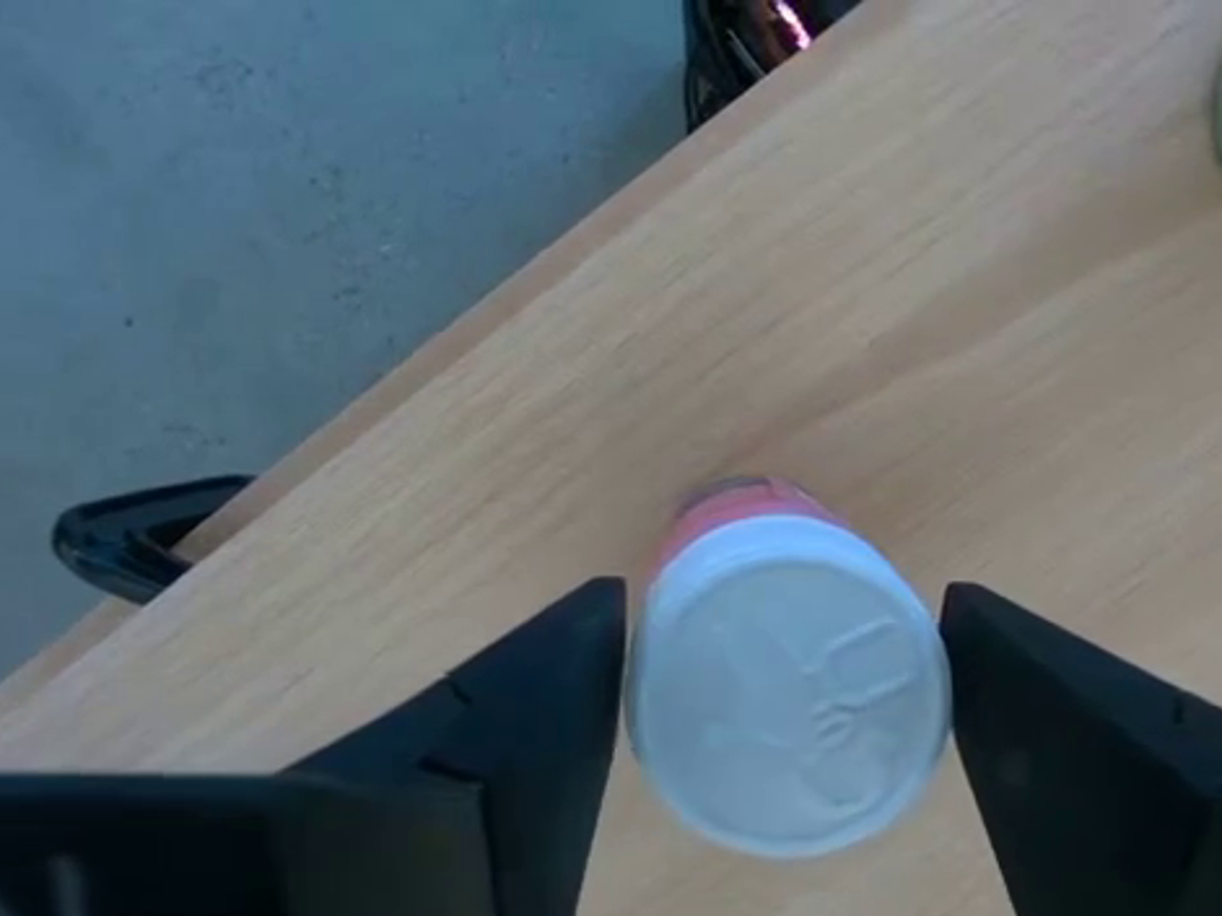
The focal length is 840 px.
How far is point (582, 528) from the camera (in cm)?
17.1
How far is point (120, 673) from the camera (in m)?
0.173
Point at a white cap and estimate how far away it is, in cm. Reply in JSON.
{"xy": [787, 675], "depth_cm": 9.7}
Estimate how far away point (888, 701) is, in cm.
9.7
